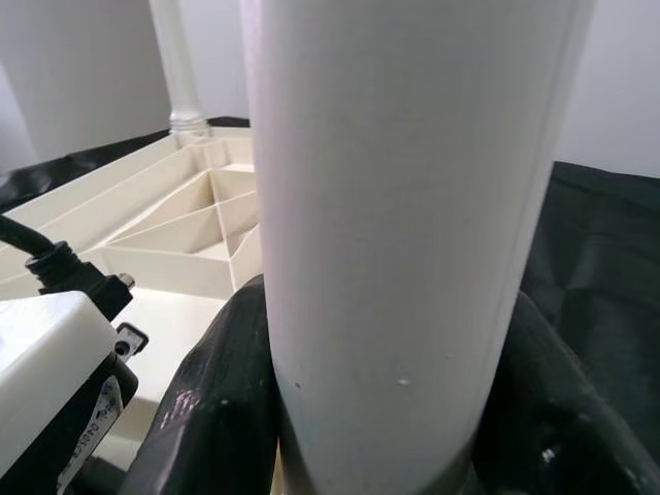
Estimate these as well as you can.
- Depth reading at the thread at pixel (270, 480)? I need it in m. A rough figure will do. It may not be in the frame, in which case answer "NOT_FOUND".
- NOT_FOUND
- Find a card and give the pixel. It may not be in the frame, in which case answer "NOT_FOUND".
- NOT_FOUND
